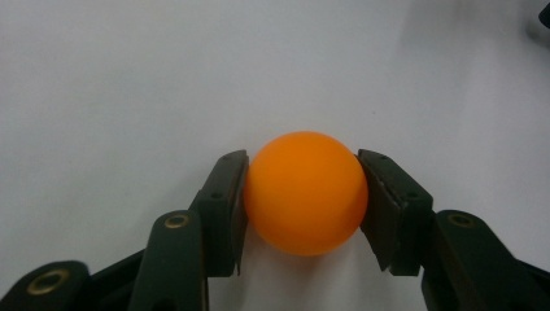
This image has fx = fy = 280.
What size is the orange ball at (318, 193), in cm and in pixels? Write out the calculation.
True span ≈ 3.6 cm
Edges: (244, 193), (367, 193)
Apparent span = 367 - 244 = 123 px
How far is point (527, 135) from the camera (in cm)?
15.1
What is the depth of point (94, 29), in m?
0.14
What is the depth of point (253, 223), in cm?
8.3
